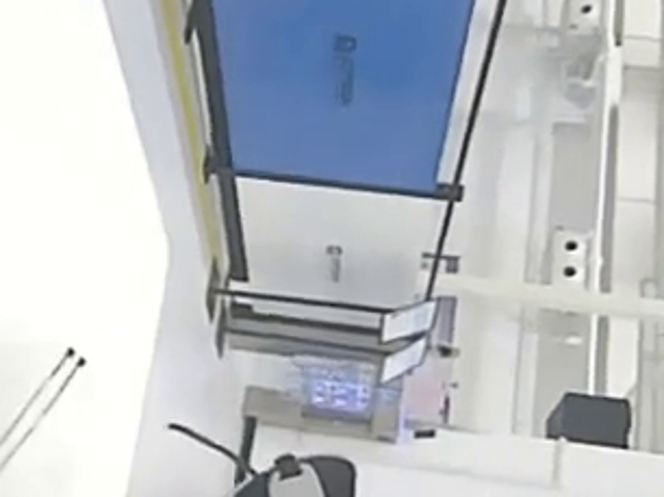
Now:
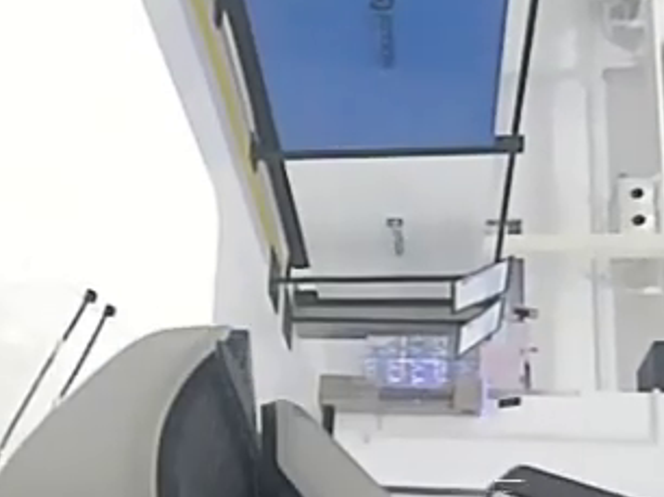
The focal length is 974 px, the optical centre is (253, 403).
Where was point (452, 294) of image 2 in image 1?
[381, 325]
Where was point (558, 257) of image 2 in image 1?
[488, 300]
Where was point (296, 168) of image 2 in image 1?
[246, 185]
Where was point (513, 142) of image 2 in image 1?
[453, 190]
